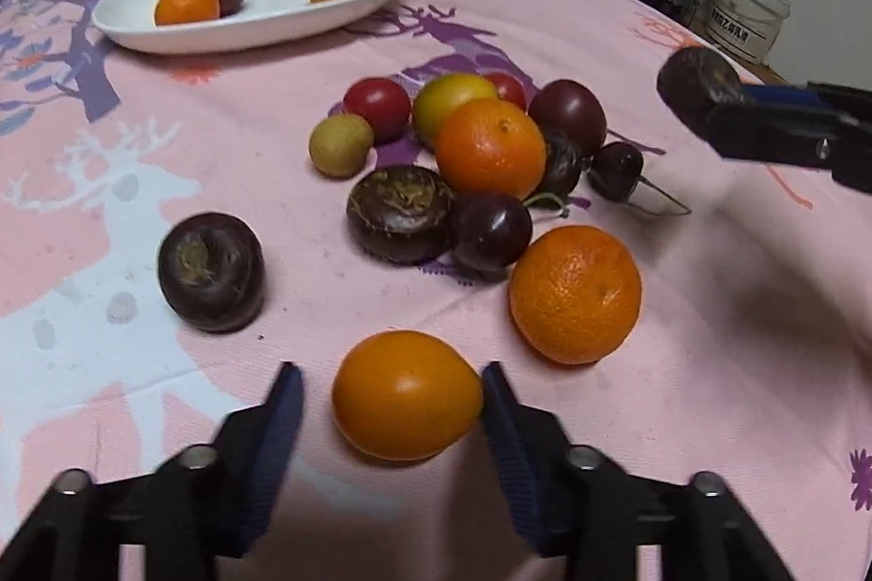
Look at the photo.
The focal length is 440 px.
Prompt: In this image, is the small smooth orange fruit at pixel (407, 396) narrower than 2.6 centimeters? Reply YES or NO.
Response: NO

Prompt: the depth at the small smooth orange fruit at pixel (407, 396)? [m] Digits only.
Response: 0.100

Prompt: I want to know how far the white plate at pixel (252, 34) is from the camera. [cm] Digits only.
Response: 22.1

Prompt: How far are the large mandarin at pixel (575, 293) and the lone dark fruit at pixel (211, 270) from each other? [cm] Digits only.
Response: 10.8

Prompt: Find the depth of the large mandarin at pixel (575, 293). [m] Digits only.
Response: 0.118

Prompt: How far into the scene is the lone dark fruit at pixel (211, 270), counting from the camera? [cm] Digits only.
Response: 12.8

